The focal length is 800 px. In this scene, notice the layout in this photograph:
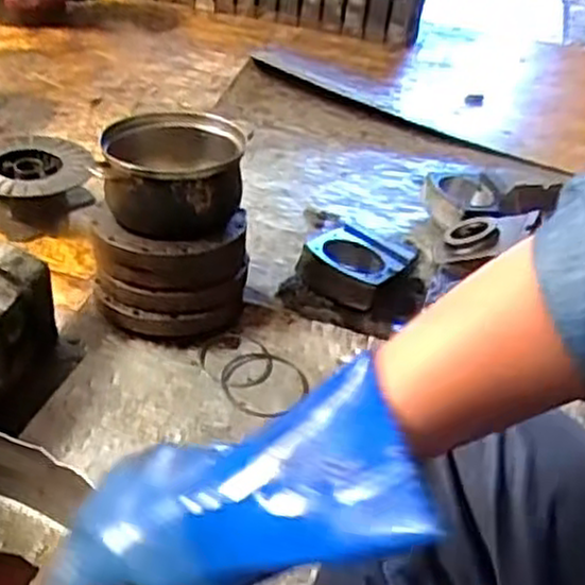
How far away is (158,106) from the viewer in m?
2.117

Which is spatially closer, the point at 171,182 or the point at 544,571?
the point at 544,571

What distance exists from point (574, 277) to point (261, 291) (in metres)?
1.145

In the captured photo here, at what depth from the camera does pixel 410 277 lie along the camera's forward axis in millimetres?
1582

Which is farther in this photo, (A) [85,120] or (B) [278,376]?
(A) [85,120]

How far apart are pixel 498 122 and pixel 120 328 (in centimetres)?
139.1

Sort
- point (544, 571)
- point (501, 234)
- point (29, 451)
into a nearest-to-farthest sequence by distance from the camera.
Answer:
point (544, 571)
point (29, 451)
point (501, 234)

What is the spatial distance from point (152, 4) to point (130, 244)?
1.764 m

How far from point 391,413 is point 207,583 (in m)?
0.124

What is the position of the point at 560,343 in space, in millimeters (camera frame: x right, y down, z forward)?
(122, 25, 381)

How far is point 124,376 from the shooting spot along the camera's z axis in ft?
3.956

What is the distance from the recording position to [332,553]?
36.0 centimetres

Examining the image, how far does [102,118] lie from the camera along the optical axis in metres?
1.981

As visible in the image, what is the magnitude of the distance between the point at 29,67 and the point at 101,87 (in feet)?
0.850

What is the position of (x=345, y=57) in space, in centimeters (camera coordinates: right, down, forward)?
(15.0, -69.2, 249.3)

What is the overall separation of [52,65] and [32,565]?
75.49 inches

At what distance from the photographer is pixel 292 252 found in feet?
5.259

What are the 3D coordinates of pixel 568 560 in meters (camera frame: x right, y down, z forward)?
(0.168, 0.164, 0.491)

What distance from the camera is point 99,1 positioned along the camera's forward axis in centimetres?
272.4

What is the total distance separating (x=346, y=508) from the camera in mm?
361

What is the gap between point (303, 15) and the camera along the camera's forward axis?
8.581 feet

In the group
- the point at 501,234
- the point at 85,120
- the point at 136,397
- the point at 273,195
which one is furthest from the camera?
the point at 85,120

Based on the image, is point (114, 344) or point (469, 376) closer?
point (469, 376)
